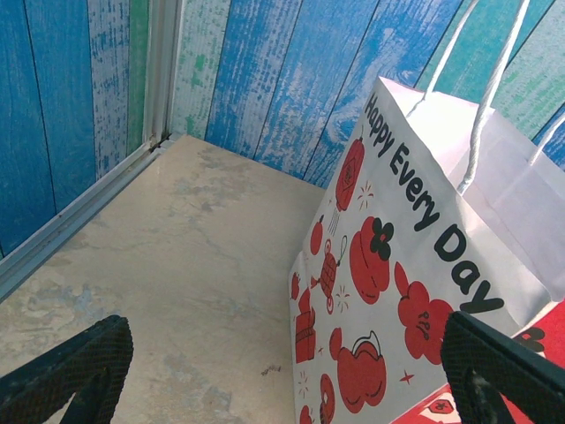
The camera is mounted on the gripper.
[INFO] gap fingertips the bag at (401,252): 0.122 m
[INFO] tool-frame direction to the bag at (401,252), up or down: down
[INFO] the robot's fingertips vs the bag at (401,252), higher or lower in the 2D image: lower
